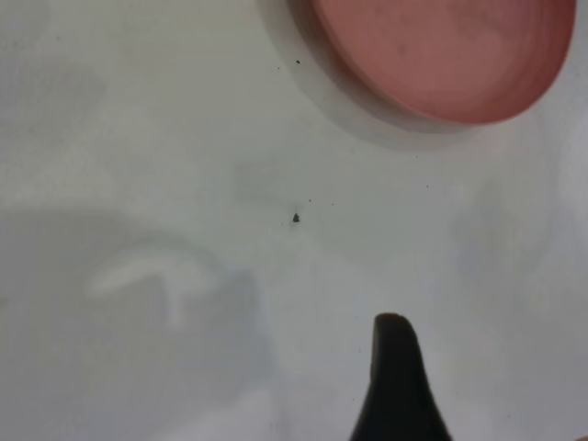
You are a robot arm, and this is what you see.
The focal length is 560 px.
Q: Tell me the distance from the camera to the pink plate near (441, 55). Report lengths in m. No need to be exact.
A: 0.34 m
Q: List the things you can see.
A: reddish dish, dark gripper finger, pale surface, small dark specks
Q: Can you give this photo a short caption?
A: Reddish dish on a pale surface
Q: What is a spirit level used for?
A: checking that a surface is level
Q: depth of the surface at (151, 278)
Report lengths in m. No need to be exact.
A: 0.27 m
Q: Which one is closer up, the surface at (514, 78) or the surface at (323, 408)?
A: The surface at (323, 408)
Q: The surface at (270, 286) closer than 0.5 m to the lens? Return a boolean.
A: True
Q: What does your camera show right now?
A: A pale, scuffed surface with small dark specks has part of a reddish dish at the top and a dark finger, likely your gripper's, at the bottom.
